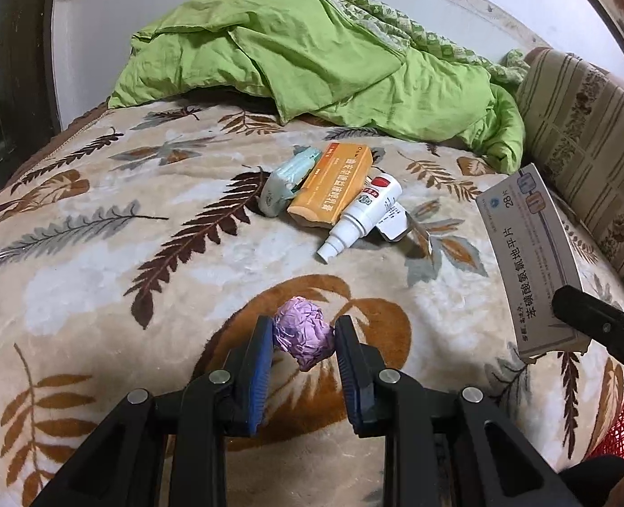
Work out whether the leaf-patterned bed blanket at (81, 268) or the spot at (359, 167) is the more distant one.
The spot at (359, 167).

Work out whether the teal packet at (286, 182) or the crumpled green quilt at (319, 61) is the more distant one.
The crumpled green quilt.

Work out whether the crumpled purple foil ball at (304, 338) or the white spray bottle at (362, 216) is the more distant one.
The white spray bottle.

